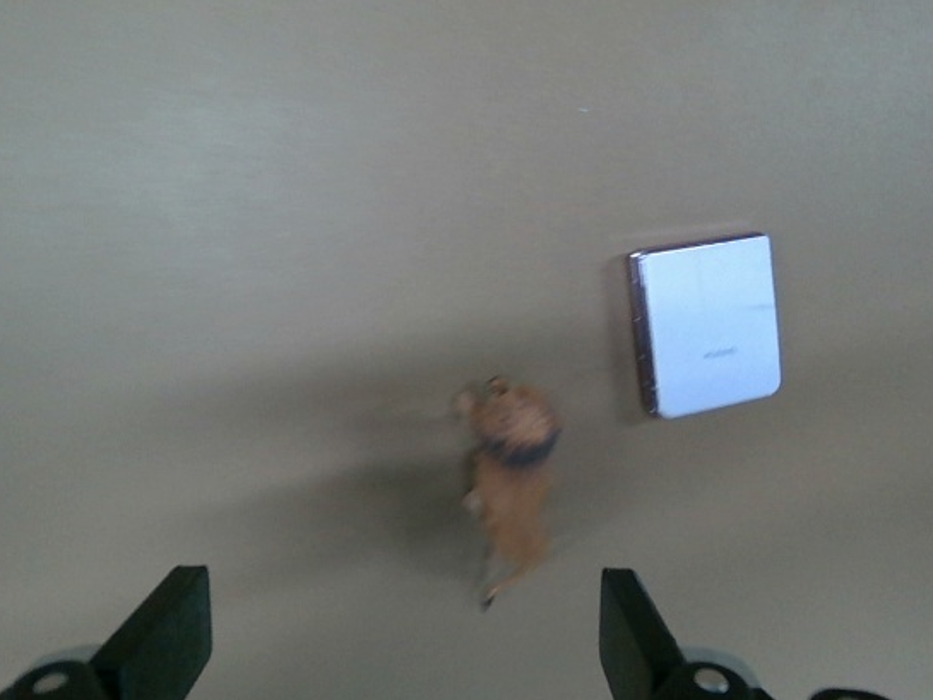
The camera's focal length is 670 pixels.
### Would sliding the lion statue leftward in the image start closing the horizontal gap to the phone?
no

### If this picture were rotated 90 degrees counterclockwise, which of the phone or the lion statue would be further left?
the phone

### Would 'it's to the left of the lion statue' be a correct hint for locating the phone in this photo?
no

